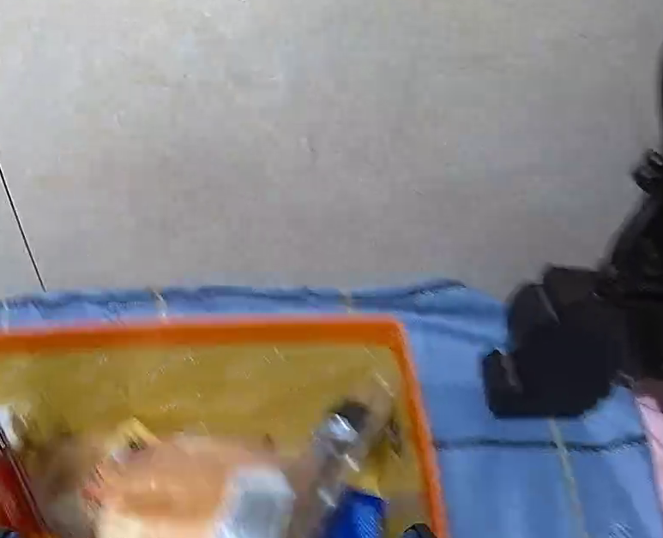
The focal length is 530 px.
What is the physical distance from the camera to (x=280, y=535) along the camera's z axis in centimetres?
16.6

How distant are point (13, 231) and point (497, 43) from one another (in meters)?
0.389

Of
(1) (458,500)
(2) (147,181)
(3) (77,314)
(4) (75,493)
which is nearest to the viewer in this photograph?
(4) (75,493)

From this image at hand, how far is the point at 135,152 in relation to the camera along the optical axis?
351mm

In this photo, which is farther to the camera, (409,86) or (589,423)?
(589,423)

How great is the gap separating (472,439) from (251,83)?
11.16 inches

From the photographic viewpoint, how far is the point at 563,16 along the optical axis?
0.982 feet

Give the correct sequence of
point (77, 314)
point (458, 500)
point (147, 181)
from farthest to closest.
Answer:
point (77, 314)
point (147, 181)
point (458, 500)

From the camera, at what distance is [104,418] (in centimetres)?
31.1

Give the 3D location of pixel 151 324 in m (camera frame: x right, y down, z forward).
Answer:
(-0.097, 0.029, 0.275)

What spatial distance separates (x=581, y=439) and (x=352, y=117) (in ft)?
0.937

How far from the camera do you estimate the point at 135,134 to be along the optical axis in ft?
1.126

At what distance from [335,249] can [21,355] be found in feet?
0.778

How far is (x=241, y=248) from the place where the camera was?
0.402 meters

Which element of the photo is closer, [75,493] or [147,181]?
[75,493]

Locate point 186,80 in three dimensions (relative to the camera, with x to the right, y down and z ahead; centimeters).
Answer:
(-8.7, -12.7, 32.4)

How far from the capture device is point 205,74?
0.323 meters

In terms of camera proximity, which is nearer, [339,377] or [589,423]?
[339,377]

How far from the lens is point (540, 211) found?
1.265ft

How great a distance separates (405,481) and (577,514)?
155mm

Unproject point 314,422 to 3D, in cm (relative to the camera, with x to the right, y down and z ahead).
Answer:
(-1.0, 9.7, 32.8)

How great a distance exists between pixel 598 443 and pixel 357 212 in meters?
0.255

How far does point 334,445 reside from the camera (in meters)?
0.243
